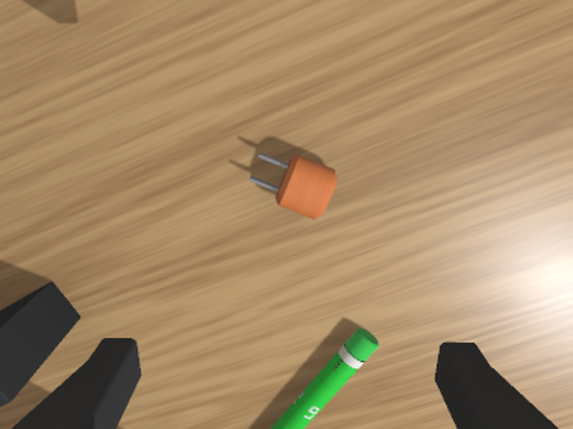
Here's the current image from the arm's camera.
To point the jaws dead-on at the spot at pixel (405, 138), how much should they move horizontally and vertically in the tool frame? right: 2.4 inches, up: 1.2 inches
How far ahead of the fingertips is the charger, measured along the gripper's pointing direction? about 5.4 inches
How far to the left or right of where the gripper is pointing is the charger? right: 0.3 inches
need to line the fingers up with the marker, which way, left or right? right
